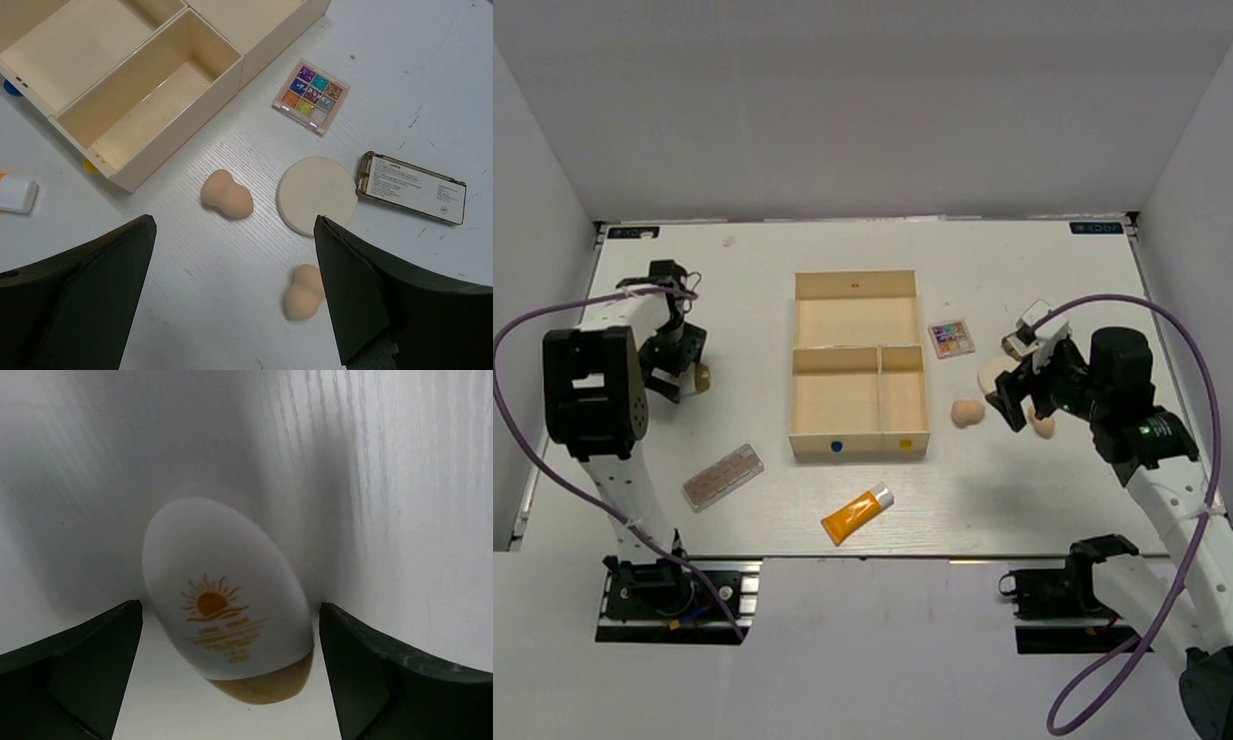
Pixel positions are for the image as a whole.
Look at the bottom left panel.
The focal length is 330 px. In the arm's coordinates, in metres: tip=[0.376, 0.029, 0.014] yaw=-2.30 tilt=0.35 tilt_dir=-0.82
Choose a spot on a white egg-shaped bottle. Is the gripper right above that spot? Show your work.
White egg-shaped bottle: at (221, 576)
Going straight down, the gripper lands at: (228, 608)
Gap right in the picture ≈ -0.002 m
Gap up in the picture ≈ 0.028 m
Picture right, in the arm's axes = (cos(yaw), sin(yaw)) = (cos(-2.30), sin(-2.30)) = (-0.666, -0.746)
Picture up, in the arm's axes = (-sin(yaw), cos(yaw)) = (0.746, -0.666)
Move = gap right · picture right + gap up · picture up = -0.002 · (-0.666, -0.746) + 0.028 · (0.746, -0.666) = (0.022, -0.017) m
Target = tip + move = (0.376, 0.029) + (0.022, -0.017) = (0.398, 0.012) m
Length of the move = √(0.022² + (-0.017)²) = 0.028 m
Lined up (within 0.02 m)? 0.028 ≥ 0.02, so no
